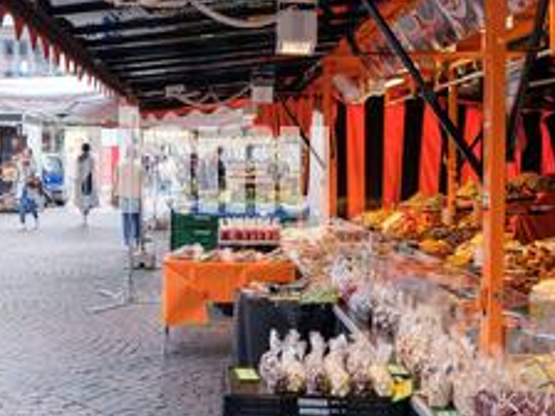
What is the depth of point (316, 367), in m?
3.426
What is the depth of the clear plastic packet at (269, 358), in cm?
350.8
